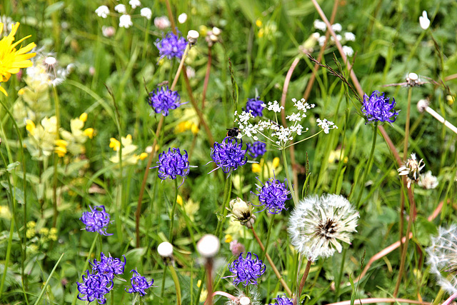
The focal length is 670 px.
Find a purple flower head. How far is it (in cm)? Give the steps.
Pixel: (228, 154)
Opposite edges: (208, 173), (242, 146)
Size in the image = √((242 - 208)² + (173 - 146)²) = 43 px
Physical size ≈ 2.8 cm
Depth = focal length × physical size / size in the image = 670 × 2.8 / 43 = 43.6 cm
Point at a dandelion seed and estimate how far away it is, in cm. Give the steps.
Pixel: (322, 225)
Opposite edges: (293, 245), (351, 205)
Size in the image = √((351 - 293)² + (245 - 205)²) = 70 px
Physical size ≈ 4.6 cm
Depth = focal length × physical size / size in the image = 670 × 4.6 / 70 = 44.0 cm
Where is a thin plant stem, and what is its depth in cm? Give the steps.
Pixel: (369, 163)
Opposite edges: (358, 207), (377, 121)
Size in the image = √((377 - 358)² + (207 - 121)²) = 88 px
Physical size ≈ 6.6 cm
Depth = focal length × physical size / size in the image = 670 × 6.6 / 88 = 50.2 cm
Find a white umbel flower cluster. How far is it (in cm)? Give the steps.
Pixel: (276, 128)
Opposite edges: (238, 128), (332, 122)
Size in the image = √((332 - 238)² + (128 - 122)²) = 94 px
Physical size ≈ 6.2 cm
Depth = focal length × physical size / size in the image = 670 × 6.2 / 94 = 44.2 cm
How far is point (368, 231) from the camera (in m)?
0.61
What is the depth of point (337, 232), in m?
0.42
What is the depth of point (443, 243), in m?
0.48
